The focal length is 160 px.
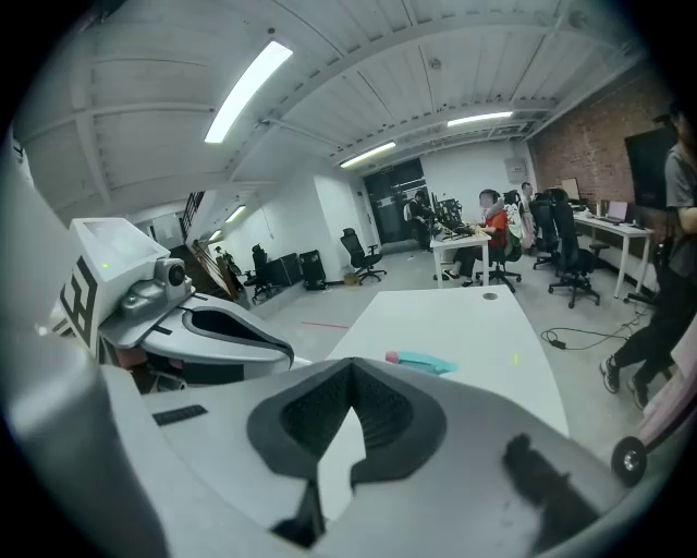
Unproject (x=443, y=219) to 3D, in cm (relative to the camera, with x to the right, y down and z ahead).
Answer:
(109.8, -72.4, 175.3)

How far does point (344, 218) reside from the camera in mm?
4244

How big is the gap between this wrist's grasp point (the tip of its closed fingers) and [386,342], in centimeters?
47.2

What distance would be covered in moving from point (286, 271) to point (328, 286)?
1.133 meters

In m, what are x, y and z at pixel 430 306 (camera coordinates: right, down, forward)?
(0.336, 0.115, 0.657)

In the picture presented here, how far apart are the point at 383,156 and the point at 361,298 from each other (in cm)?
427.0

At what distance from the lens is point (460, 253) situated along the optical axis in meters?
2.046

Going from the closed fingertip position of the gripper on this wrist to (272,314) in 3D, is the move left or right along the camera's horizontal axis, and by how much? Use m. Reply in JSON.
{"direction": "left", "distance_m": 1.751}

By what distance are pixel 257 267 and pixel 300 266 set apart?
4.240ft

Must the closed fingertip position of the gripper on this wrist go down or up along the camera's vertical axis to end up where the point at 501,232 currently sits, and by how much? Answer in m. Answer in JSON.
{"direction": "up", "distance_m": 0.622}

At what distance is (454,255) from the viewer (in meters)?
2.159

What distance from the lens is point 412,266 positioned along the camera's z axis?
3.760 m

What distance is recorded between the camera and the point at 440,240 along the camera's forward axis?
178.3 cm

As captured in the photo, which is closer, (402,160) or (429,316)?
(429,316)

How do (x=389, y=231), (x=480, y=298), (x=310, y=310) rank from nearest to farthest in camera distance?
(x=480, y=298) < (x=310, y=310) < (x=389, y=231)

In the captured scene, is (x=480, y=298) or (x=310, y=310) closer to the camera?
(x=480, y=298)

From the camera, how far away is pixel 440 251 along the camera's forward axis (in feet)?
5.571

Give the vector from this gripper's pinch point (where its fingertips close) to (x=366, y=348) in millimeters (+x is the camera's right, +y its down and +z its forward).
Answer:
(56, 178, 424)

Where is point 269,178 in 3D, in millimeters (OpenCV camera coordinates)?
(-2247, -2774, 3775)

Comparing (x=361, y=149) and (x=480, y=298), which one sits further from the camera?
(x=361, y=149)

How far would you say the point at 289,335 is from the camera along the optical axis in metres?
2.421

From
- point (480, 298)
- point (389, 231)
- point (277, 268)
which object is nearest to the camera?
point (480, 298)

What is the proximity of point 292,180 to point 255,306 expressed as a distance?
321.7 centimetres

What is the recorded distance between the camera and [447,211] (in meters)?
1.637

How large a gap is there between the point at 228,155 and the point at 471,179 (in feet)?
19.477

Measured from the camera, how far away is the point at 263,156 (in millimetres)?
2695

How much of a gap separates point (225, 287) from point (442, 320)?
17.745ft
